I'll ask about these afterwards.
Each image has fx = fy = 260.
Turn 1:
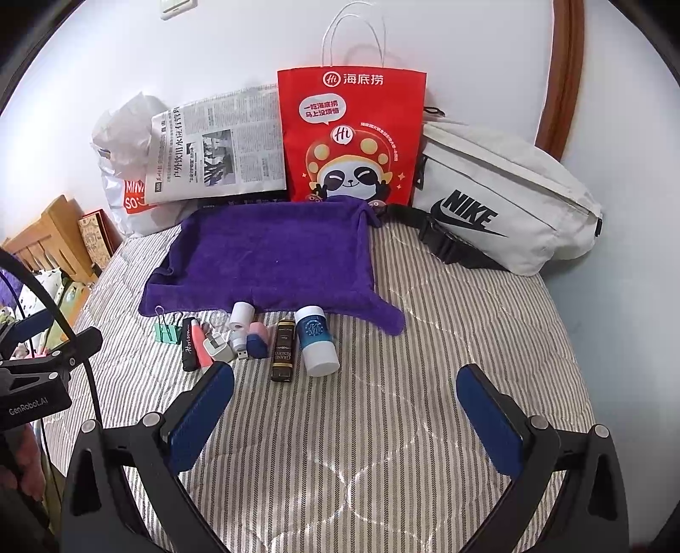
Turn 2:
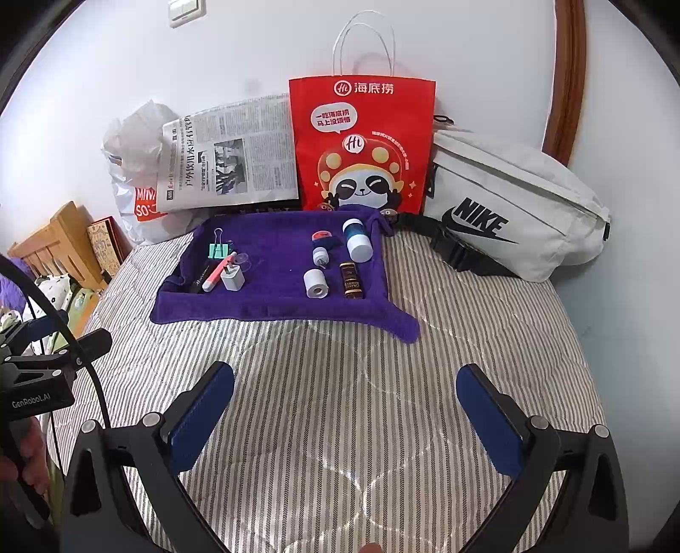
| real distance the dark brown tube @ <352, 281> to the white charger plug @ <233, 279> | 0.17 meters. |
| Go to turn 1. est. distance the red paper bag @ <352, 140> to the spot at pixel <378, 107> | 0.07 meters. |
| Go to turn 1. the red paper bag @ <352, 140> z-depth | 0.38 meters. |
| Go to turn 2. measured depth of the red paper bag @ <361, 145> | 0.38 meters. |
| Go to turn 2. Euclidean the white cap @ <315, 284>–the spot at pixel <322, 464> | 0.22 meters. |
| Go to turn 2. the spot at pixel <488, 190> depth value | 0.35 meters. |
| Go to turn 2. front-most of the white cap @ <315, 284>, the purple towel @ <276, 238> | The white cap. |
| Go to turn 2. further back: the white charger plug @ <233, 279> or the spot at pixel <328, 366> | The white charger plug @ <233, 279>. |
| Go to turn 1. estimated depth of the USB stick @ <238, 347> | 0.28 meters. |
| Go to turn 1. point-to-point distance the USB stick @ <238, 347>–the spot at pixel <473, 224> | 0.39 meters. |
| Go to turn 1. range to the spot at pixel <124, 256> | 0.43 meters. |
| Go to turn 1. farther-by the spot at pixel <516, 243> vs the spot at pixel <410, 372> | 0.06 meters. |
